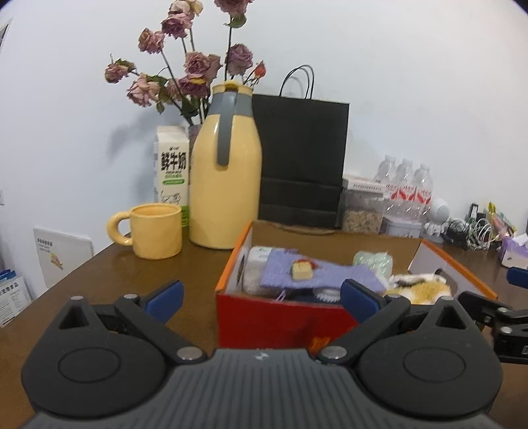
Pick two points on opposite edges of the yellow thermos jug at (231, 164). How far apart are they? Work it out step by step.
Physical span ~ 13.5 cm
Opposite edges: (190, 163), (261, 166)
Span in pixels = sqrt((261 - 190)**2 + (166 - 163)**2) = 71 px
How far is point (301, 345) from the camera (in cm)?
20.3
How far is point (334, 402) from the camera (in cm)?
4.1
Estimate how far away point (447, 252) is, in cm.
54.1
